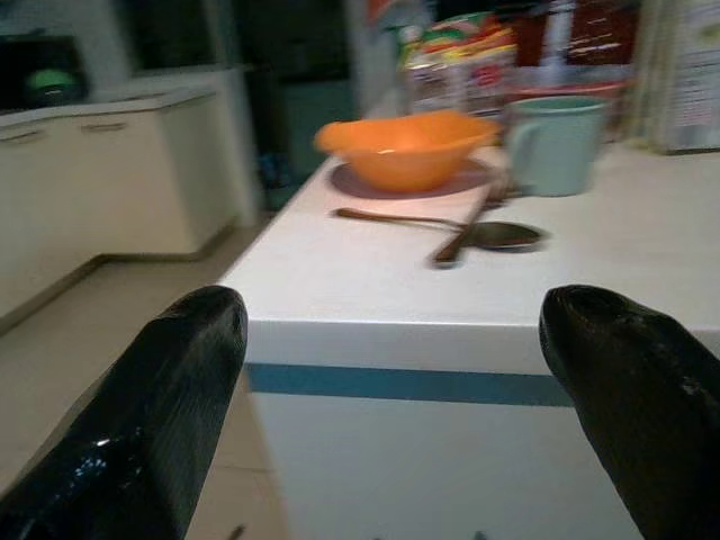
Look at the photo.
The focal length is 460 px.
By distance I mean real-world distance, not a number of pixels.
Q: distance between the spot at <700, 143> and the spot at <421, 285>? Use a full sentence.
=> A straight line from the spot at <700, 143> to the spot at <421, 285> would be 41.0 cm long.
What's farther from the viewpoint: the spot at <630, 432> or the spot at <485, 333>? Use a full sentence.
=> Of the pair the spot at <630, 432> and the spot at <485, 333>, the one farther out is the spot at <485, 333>.
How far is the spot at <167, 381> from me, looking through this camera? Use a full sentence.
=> From the lens, the spot at <167, 381> is about 6.4 cm away.
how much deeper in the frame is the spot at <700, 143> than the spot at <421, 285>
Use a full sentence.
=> The spot at <700, 143> is more remote from the camera than the spot at <421, 285> by 19.2 cm.
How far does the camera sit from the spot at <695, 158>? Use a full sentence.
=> The depth of the spot at <695, 158> is 49.1 cm.
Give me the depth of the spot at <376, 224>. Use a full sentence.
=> By my estimate, the spot at <376, 224> is 40.5 cm from the camera.
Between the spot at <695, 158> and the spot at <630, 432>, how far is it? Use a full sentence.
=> The direct distance between the spot at <630, 432> and the spot at <695, 158> works out to 54.5 cm.
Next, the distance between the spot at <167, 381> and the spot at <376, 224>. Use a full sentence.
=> The actual distance between the spot at <167, 381> and the spot at <376, 224> is close to 34.7 cm.
